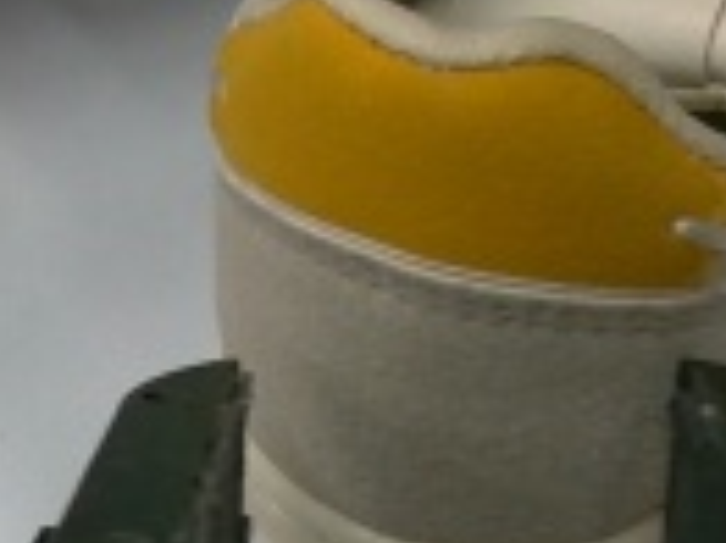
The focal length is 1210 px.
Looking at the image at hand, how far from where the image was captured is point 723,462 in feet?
0.282

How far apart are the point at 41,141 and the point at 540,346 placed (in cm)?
11.5

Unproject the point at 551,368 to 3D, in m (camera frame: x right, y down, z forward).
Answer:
(0.017, 0.009, 0.109)

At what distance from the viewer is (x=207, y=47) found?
213 millimetres

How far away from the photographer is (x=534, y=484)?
0.108 metres

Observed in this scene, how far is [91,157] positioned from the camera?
195 mm

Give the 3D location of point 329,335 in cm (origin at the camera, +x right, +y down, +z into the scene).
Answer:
(-0.3, 0.6, 11.0)

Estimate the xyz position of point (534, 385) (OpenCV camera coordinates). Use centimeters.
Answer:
(1.6, 1.1, 11.2)

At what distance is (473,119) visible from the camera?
100mm

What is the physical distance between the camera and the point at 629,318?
0.322 feet

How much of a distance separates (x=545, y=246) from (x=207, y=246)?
3.28 inches

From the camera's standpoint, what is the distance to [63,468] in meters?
0.155

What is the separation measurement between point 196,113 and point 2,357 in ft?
0.181

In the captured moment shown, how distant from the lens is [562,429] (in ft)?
0.322

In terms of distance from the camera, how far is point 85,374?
0.541 ft
